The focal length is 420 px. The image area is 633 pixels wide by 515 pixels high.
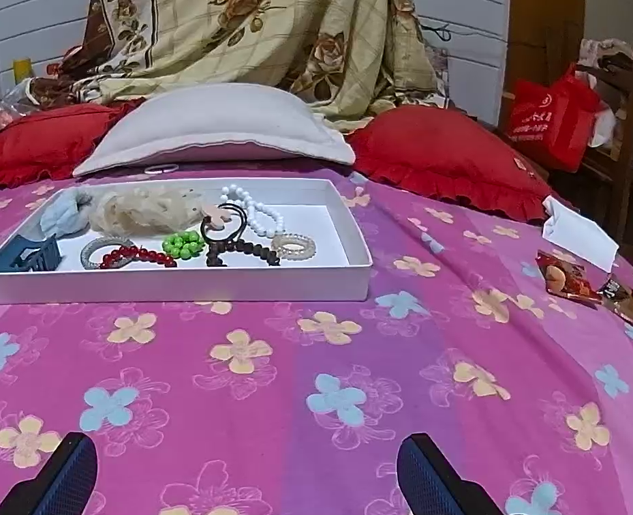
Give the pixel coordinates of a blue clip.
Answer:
(30, 255)

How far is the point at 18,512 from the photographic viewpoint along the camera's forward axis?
0.06 meters

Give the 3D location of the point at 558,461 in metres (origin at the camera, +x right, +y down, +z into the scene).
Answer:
(0.158, 0.116, 0.209)

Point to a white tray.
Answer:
(170, 289)

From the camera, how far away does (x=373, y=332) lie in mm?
306

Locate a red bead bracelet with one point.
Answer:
(139,256)

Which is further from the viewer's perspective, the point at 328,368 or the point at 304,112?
the point at 304,112

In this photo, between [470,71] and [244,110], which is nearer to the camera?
[244,110]

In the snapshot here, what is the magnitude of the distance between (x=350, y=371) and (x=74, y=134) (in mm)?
630

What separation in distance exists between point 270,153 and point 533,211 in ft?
1.32

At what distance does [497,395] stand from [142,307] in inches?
10.71

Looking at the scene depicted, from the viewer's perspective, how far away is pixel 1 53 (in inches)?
40.92

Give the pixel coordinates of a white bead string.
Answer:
(255, 211)

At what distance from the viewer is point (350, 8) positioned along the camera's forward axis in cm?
102.9

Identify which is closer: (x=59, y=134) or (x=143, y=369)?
(x=143, y=369)

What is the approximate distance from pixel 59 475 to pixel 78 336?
0.23 meters

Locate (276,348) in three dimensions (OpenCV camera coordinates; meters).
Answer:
(-0.026, 0.062, 0.280)

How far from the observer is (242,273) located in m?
0.32

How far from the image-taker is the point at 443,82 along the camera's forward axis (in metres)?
1.27

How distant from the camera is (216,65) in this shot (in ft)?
3.36

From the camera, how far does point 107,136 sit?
60.0 cm
